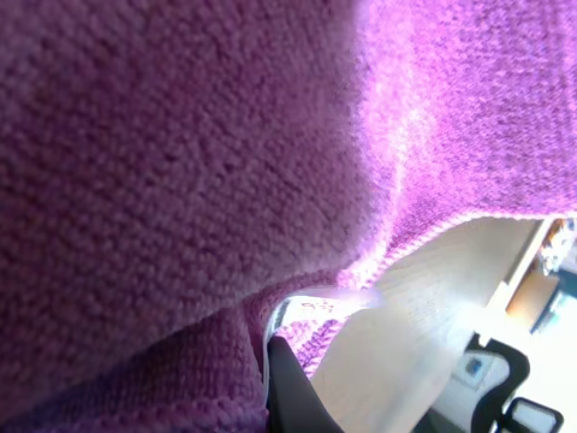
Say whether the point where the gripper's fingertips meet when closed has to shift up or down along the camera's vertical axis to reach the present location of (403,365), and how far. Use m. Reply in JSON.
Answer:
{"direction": "down", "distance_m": 0.083}

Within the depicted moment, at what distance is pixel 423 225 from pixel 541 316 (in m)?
1.110

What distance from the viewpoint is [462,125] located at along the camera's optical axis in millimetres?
131

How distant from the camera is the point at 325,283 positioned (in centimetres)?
11.6

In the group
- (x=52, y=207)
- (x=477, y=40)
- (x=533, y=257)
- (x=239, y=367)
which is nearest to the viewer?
(x=52, y=207)

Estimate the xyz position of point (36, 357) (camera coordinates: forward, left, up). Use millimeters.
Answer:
(55, 38, -21)

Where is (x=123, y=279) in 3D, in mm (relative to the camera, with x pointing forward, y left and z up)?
(61, 27, -10)

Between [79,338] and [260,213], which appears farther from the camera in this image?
[260,213]

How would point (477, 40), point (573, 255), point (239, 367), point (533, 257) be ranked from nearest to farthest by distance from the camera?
point (239, 367)
point (477, 40)
point (533, 257)
point (573, 255)

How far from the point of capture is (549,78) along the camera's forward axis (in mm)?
121

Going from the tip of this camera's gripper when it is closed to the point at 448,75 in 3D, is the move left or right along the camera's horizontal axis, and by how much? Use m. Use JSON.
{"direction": "right", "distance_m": 0.058}

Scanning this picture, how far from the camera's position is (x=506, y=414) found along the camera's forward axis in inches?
62.99

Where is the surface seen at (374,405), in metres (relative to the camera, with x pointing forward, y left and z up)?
(0.294, -0.063, -0.141)

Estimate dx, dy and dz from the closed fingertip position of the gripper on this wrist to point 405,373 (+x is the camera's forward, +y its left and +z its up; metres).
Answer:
(0.247, -0.108, -0.100)

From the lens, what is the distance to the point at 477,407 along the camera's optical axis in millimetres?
1673

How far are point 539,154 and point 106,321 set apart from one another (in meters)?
0.133

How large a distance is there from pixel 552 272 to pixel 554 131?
3.874ft

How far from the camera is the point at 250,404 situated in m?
0.064

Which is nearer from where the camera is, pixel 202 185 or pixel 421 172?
pixel 202 185

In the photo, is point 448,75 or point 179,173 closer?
point 179,173

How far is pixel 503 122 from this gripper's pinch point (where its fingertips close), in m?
0.105

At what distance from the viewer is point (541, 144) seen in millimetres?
128

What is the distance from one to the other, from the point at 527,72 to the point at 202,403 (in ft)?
0.415

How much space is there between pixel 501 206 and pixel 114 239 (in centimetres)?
12.6

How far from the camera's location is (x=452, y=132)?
0.133m

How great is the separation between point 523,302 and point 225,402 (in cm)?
119.7

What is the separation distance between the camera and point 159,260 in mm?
64
